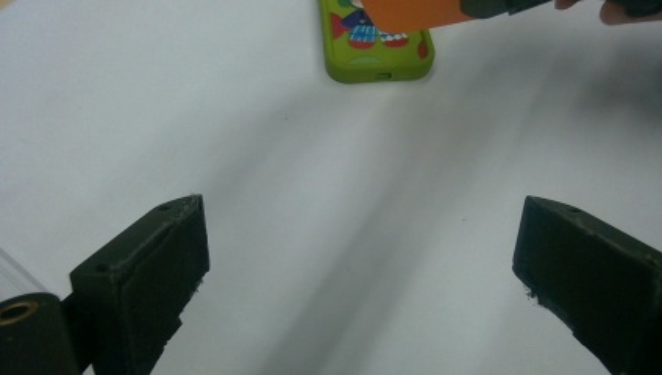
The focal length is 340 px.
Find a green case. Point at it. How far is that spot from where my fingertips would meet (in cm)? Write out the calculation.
Where the fingertips would meet: pixel (359, 210), depth ≈ 11.4 cm
Green case: pixel (370, 55), depth ≈ 23.1 cm
Forward = object depth − fingertip depth = 23.1 − 11.4 = 11.7 cm
Right of the fingertips ≈ 1.8 cm
Down from the fingertips ≈ -9.8 cm
Straight-line distance = √(forward² + right² + down²) = √(11.7² + 1.8² + (-9.8)²) = 15.4 cm
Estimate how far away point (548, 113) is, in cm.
22.7
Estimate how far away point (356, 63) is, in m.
0.23
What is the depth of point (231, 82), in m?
0.23
